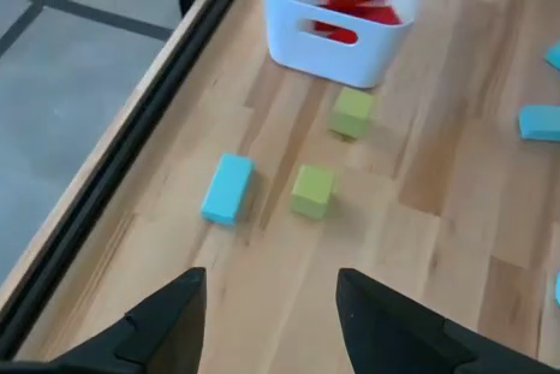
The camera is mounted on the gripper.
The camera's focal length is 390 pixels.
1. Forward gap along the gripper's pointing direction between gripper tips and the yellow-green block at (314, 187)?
Around 0.201 metres.
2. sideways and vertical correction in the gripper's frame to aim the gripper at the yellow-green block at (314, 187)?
Right by 0.045 metres, down by 0.025 metres.
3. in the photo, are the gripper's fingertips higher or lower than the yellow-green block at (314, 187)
Lower.
